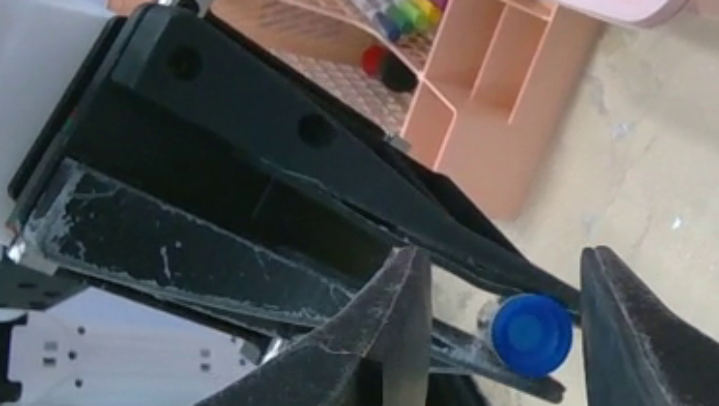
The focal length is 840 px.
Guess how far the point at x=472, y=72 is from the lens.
About 0.625 meters from the camera.
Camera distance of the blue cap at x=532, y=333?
The depth is 0.136 meters.
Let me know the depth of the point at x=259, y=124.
0.200 meters.
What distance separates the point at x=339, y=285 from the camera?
I'd say 0.201 meters.
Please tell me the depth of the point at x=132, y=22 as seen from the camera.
Depth: 0.202 meters.
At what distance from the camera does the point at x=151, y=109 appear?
It's about 0.202 meters away.
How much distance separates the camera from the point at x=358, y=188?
About 0.202 meters from the camera.
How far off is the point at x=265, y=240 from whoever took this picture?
The camera is 0.210 meters from the point at x=265, y=240.
